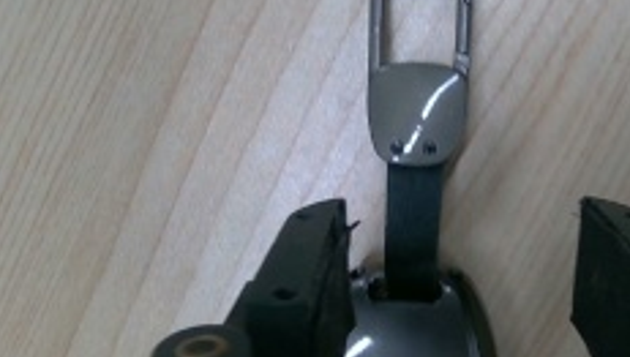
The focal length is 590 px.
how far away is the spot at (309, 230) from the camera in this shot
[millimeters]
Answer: Estimated at 93 mm.
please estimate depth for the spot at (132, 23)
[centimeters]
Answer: Its depth is about 14 cm.
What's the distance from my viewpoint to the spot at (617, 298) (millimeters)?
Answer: I'd estimate 80 mm.
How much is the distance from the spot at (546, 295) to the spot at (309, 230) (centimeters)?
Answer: Around 7 cm.
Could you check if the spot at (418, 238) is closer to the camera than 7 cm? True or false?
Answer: false
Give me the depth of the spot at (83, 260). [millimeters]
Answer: Around 156 mm.
